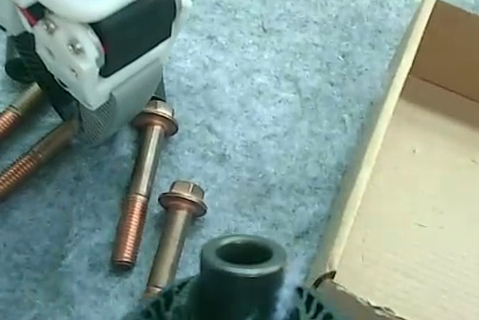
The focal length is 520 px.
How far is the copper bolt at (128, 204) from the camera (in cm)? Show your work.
Actual span ≈ 7.4 cm
Opposite edges: (111, 261), (162, 100)
Apparent span = √((162 − 111)² + (261 − 100)²) = 169 px
Distance from the camera = focal length × actual span ÷ apparent span = 520 × 7.4 ÷ 169 = 22.8 cm
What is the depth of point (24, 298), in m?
0.20
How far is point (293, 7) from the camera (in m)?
0.30
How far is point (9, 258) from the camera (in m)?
0.20
